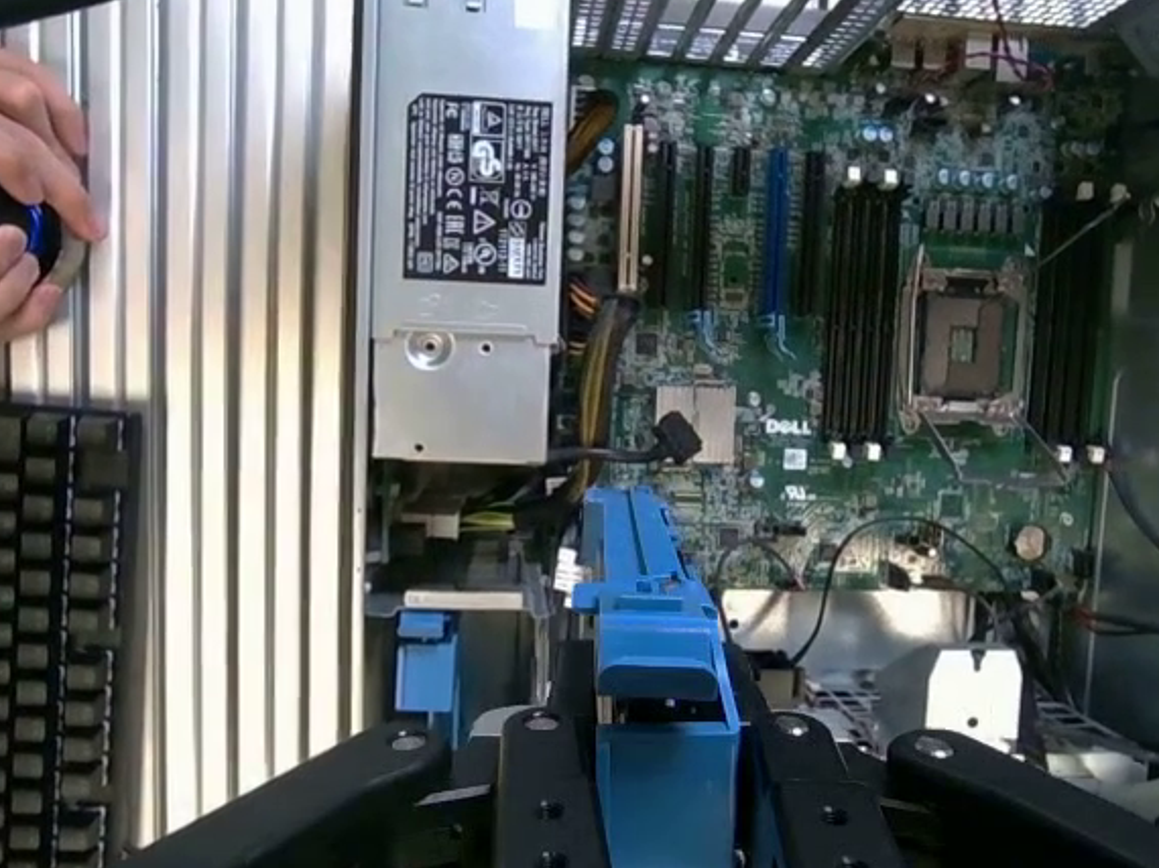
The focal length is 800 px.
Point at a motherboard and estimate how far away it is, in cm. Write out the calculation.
Location: (869, 324)
Opposite edges: (840, 77), (849, 577)
Size in pixels = sqrt((849 - 840)**2 + (577 - 77)**2) = 500 px
Physical size ~ 28.3 cm
Distance = focal length * physical size / size in pixels = 800 * 28.3 / 500 = 45.3 cm
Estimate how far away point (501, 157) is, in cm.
28.2
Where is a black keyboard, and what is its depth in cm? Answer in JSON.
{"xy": [33, 482], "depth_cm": 40.2}
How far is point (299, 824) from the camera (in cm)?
8.5
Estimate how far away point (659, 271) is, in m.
0.432
